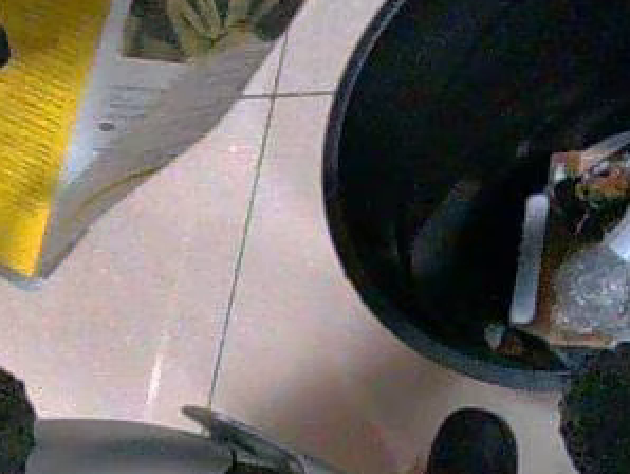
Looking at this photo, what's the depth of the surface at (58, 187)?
222 mm.
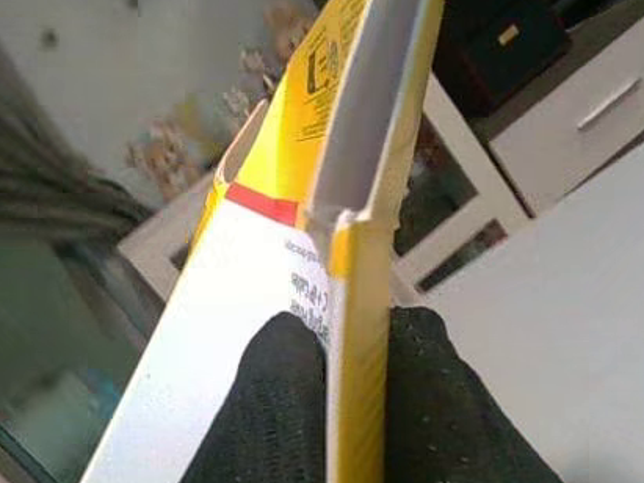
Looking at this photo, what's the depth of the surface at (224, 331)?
128 mm.
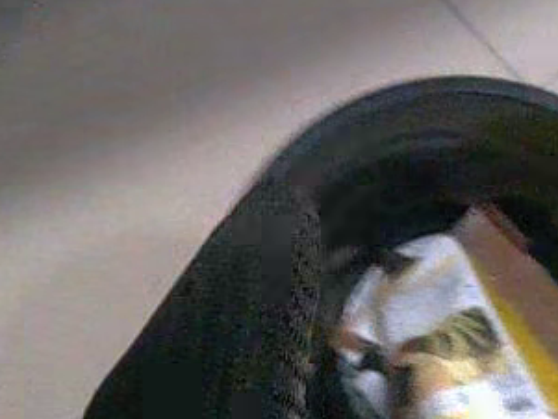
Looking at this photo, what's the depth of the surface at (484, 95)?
390 mm.
